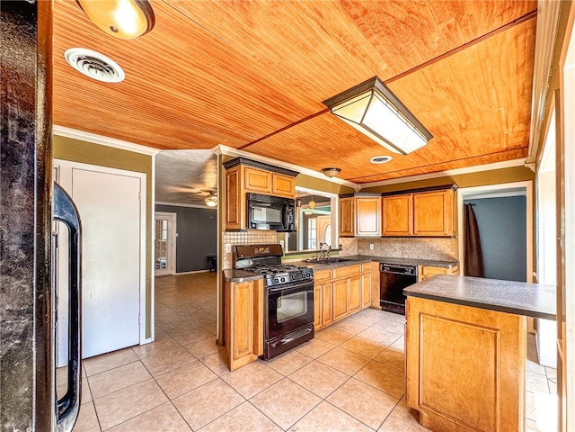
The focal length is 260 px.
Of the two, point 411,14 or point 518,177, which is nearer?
point 411,14

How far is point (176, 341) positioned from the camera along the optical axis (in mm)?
3195

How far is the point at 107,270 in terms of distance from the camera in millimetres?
2840

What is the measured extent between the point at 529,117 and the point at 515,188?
1900 mm

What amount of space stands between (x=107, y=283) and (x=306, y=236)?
3.65 m

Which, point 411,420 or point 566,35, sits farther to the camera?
point 411,420

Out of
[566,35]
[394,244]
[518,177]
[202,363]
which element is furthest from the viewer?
[394,244]

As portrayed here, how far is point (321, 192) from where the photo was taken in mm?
4641

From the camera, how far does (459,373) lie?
1688 millimetres

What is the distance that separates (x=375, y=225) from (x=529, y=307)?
3.25 m

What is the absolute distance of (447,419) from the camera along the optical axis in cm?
172

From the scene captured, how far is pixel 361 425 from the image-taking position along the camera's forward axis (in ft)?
5.95

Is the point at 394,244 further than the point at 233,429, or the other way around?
the point at 394,244

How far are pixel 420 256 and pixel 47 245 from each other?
5.01 m

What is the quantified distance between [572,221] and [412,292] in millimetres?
1074

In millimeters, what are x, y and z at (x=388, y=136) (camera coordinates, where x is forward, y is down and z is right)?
(2254, -695, 883)

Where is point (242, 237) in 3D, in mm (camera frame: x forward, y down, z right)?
(3336, 273, -587)

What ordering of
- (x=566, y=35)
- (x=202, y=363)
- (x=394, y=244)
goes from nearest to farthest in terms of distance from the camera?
1. (x=566, y=35)
2. (x=202, y=363)
3. (x=394, y=244)

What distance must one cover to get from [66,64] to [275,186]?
7.18 feet

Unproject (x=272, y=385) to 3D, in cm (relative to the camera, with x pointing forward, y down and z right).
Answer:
(227, 149, -13)

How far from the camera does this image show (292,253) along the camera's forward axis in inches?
162

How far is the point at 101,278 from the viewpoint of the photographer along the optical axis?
2.80 metres

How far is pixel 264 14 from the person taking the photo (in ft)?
4.18
